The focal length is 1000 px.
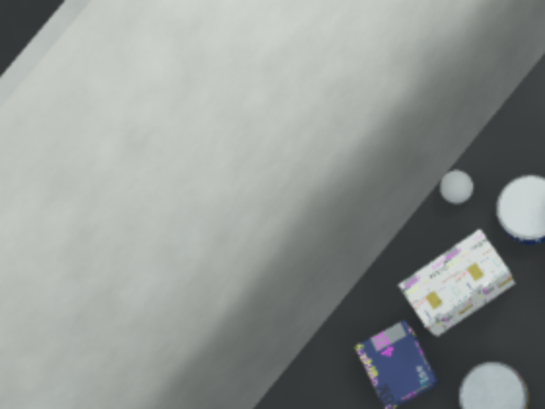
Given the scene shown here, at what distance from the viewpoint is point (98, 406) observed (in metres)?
1.365

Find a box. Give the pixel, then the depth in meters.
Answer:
(456,283), 1.210 meters

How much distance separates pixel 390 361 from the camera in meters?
1.259

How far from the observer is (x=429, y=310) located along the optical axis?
1.212m

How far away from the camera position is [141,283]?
1255 millimetres

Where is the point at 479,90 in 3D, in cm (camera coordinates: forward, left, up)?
(169.1, -35.1, 19.4)

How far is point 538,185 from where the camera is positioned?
1255 mm

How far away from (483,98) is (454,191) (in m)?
0.489

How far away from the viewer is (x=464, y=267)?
3.979ft

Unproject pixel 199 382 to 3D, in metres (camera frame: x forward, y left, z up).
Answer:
(1.563, 0.111, -0.275)

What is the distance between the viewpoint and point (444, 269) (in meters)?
1.220

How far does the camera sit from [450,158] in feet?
5.856
